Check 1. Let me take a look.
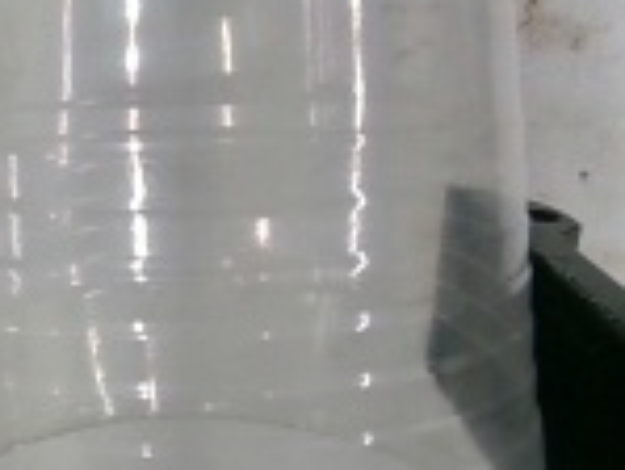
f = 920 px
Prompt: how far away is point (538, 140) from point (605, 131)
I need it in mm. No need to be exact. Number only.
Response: 16

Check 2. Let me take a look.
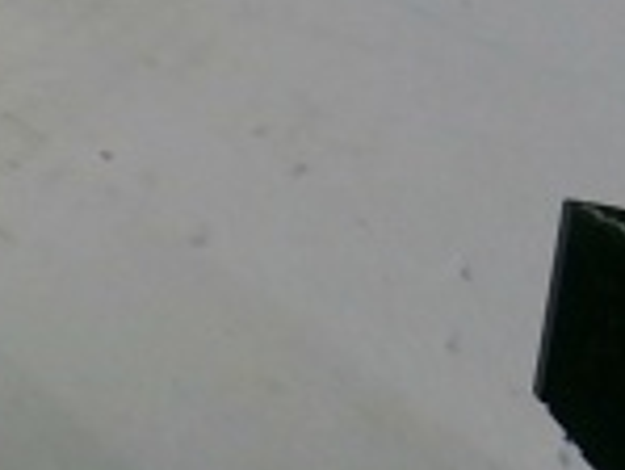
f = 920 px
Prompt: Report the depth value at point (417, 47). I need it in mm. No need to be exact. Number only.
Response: 255

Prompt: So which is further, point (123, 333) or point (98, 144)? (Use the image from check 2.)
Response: point (98, 144)

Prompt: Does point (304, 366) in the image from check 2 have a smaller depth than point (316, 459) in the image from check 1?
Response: no

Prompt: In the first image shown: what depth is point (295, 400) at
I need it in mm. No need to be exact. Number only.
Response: 80

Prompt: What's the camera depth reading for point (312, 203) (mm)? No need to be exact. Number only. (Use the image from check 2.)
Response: 210

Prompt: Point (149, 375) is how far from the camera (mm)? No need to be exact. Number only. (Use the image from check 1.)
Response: 77

